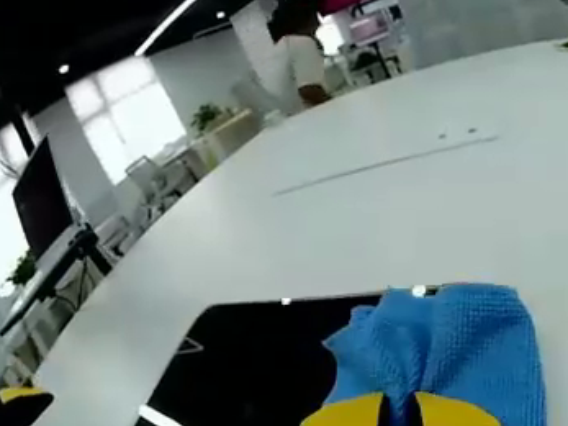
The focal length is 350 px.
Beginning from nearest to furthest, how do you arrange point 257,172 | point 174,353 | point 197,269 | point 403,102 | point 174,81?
point 174,353 < point 197,269 < point 403,102 < point 257,172 < point 174,81

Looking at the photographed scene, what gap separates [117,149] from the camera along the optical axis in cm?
446.9

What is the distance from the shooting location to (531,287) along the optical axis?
0.131 metres

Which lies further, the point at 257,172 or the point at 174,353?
the point at 257,172

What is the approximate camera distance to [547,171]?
19.3 cm

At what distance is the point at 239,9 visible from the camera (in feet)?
18.080

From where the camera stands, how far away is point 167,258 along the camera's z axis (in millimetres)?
489

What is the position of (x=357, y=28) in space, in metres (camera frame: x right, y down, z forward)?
(0.513, -1.551, 2.566)

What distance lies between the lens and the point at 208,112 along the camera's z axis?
4.135m

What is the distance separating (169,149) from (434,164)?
5115mm

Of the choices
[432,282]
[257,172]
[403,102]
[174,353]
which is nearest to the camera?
[432,282]

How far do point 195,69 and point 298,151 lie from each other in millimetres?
5703

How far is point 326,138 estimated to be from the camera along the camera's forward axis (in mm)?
566

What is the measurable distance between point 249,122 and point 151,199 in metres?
1.415

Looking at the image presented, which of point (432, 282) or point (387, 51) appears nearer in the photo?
point (432, 282)

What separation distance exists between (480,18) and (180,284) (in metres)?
0.896

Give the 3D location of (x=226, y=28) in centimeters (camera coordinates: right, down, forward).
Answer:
(-130.8, -347.2, 594.0)

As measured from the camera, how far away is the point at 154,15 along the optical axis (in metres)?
4.242

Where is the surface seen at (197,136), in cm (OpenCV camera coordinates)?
(-111.2, -93.5, 415.9)

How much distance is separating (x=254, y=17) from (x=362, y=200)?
6.270 metres

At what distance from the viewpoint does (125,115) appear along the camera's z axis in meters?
4.630

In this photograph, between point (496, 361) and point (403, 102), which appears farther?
point (403, 102)

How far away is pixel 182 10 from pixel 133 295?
16.705 feet
